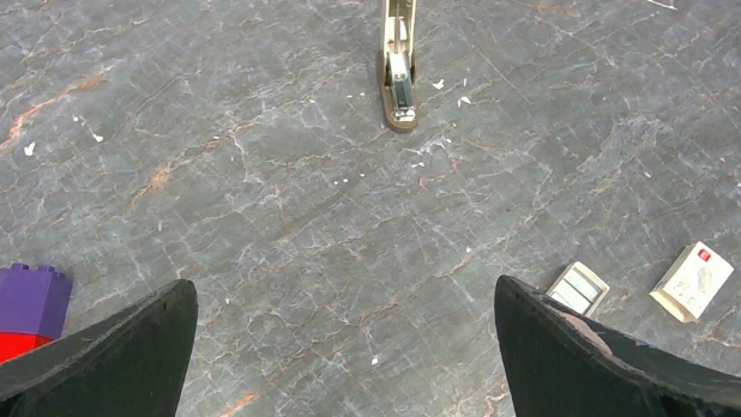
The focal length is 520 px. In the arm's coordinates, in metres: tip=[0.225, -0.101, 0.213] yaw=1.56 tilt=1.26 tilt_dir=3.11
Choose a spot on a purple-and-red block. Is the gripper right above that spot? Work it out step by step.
Purple-and-red block: at (29, 301)
Where the gripper would land: (321, 366)
Error right in the picture ≈ -0.174 m
Error up in the picture ≈ 0.032 m
Picture right, in the arm's axes = (cos(yaw), sin(yaw)) = (cos(1.56), sin(1.56)) = (0.011, 1.000)
Picture up, in the arm's axes = (-sin(yaw), cos(yaw)) = (-1.000, 0.011)
Move = error right · picture right + error up · picture up = -0.174 · (0.011, 1.000) + 0.032 · (-1.000, 0.011) = (-0.034, -0.174) m
New position = tip + move = (0.225, -0.101) + (-0.034, -0.174) = (0.191, -0.275) m
Length of the move = √((-0.034)² + (-0.174)²) = 0.177 m
Lined up (within 0.02 m)? 0.177 ≥ 0.02, so no
